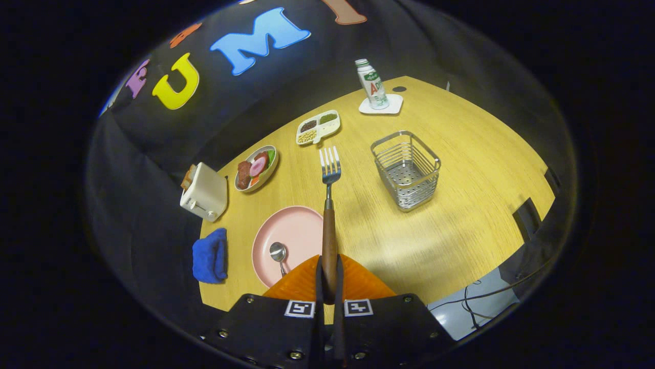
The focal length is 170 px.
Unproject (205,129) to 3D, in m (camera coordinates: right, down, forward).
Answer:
(-0.504, -0.287, 0.495)

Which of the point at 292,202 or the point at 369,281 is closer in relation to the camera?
the point at 369,281

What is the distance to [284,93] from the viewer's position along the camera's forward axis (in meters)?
0.50

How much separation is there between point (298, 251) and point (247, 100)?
59.6 cm

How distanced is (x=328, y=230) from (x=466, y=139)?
38.5 cm

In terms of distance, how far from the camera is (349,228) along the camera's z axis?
290 millimetres

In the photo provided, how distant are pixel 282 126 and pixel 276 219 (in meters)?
0.48

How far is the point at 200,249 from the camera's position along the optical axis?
334mm

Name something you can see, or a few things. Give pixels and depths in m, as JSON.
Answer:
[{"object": "spoon", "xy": [279, 256], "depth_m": 0.296}, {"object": "holder", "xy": [407, 169], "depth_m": 0.296}, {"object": "fork", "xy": [330, 205], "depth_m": 0.171}, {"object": "plate", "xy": [297, 230], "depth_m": 0.323}]

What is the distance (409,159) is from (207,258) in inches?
21.49

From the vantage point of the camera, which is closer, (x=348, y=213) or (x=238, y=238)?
(x=348, y=213)

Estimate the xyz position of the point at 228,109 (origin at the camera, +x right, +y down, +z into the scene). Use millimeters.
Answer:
(-383, -352, 476)

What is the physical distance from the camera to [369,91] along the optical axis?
1.301 ft

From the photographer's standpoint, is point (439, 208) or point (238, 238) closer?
point (439, 208)

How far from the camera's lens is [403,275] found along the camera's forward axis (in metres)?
0.21

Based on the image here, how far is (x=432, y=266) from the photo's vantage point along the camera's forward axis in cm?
19.6

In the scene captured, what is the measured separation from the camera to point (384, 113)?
0.41m

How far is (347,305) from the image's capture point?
0.07 m
